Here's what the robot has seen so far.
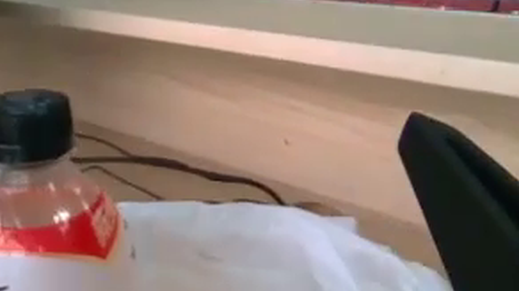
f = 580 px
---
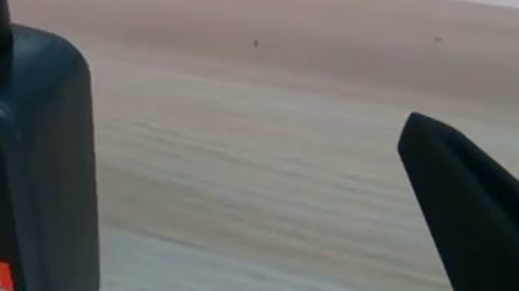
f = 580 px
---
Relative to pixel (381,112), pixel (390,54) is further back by 2.0 inches.
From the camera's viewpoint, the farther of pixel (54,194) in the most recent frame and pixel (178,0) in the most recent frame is pixel (178,0) in the most recent frame.
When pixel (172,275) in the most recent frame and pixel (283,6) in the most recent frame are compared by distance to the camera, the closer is pixel (172,275) in the most recent frame.
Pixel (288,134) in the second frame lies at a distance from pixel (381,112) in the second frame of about 2.2 inches.
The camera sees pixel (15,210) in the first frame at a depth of 5.0 inches.
